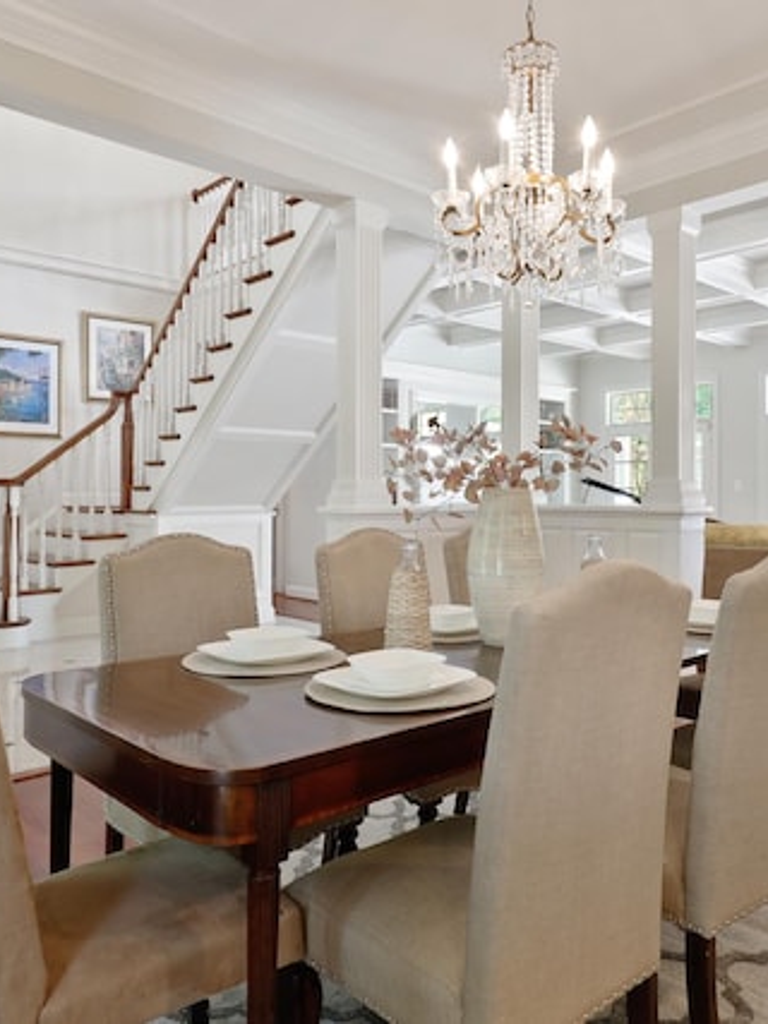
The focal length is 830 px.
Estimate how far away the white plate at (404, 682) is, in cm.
155.6
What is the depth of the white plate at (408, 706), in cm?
152.3
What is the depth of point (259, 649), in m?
1.832
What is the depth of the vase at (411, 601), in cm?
195.9
